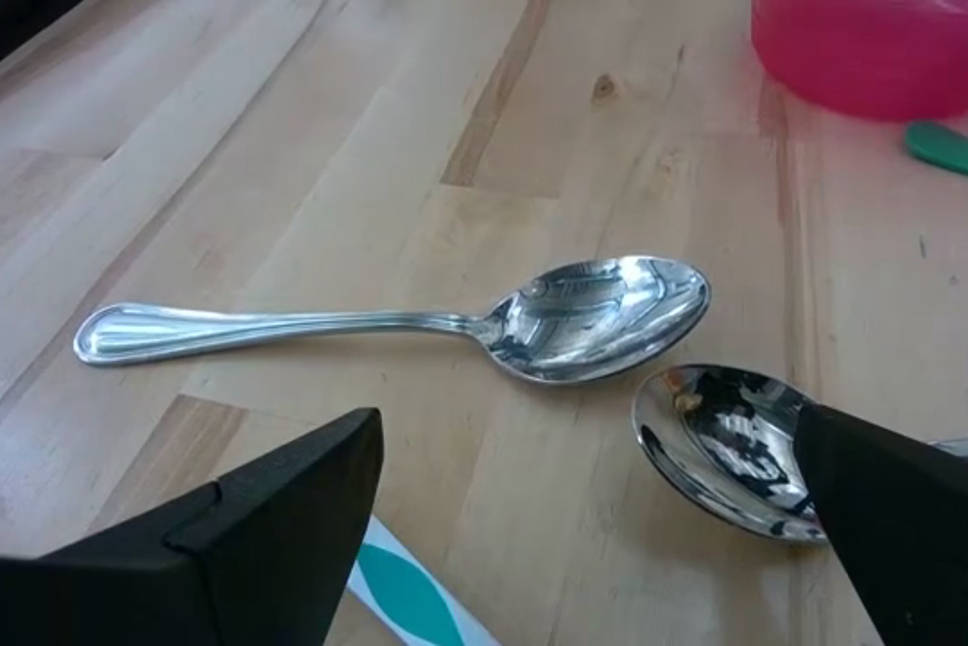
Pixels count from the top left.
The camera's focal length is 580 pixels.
Turn this photo upside down. Is the gripper then to the left or right of the green handle? Right.
In a 180-degree rotated copy of this photo, is the gripper to the right of the green handle? Yes.
